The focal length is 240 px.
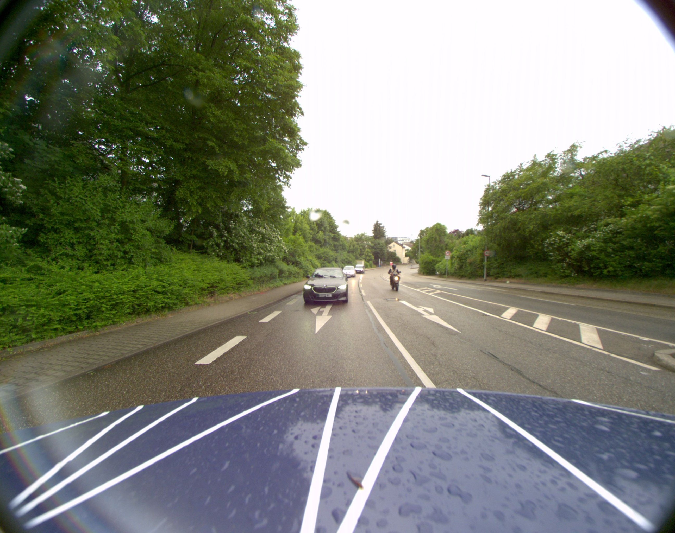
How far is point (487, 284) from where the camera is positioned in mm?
20521

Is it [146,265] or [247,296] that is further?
[247,296]

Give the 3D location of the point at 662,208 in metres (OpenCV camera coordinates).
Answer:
(13.42, -2.50, 9.82)

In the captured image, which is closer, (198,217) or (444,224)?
(198,217)

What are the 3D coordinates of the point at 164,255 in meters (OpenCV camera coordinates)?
(-6.23, -0.47, 8.45)

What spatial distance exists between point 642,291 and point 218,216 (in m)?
20.1

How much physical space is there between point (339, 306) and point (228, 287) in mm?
4698

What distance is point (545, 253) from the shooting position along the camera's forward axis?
17.1 m

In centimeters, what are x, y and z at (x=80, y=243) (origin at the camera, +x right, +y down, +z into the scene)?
(-633, -64, 582)

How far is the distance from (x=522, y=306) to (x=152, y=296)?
12646mm

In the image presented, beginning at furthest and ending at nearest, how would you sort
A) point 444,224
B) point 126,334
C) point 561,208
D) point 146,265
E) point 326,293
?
point 444,224 → point 561,208 → point 326,293 → point 146,265 → point 126,334

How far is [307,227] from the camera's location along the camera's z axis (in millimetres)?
39090

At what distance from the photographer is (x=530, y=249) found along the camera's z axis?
59.1ft

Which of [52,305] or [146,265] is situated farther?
[146,265]

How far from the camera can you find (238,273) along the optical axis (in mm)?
10984

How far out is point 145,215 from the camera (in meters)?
6.92

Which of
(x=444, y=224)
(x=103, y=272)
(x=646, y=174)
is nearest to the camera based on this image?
(x=103, y=272)

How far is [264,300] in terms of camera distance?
10748mm

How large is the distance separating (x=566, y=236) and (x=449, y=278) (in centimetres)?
1587

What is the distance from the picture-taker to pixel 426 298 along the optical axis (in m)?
11.7

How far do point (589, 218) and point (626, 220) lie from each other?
362cm

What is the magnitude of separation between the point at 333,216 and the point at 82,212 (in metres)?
59.3

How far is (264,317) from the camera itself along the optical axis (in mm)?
7964
